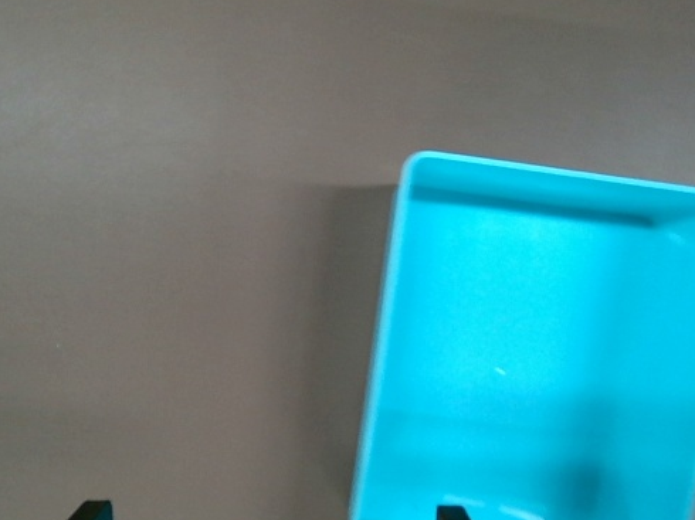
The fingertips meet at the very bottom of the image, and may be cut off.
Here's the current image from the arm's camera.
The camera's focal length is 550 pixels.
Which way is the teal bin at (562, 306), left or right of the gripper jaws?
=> Right, I think.
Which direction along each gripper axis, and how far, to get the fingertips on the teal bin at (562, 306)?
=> Shift 20.7 centimetres to the right, 3.5 centimetres up and 26.9 centimetres forward.
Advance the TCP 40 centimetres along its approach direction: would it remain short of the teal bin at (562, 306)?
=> No
